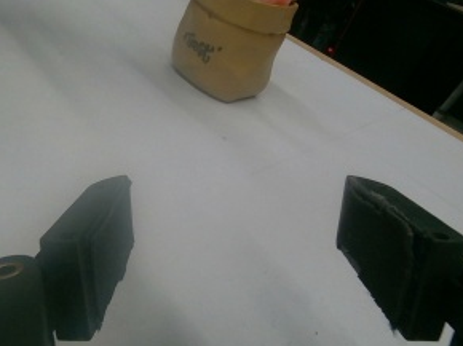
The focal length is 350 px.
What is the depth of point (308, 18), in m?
1.77
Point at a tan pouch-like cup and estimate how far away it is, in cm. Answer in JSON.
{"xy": [230, 32], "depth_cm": 24.2}
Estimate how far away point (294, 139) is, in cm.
26.4
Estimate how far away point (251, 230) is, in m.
0.18
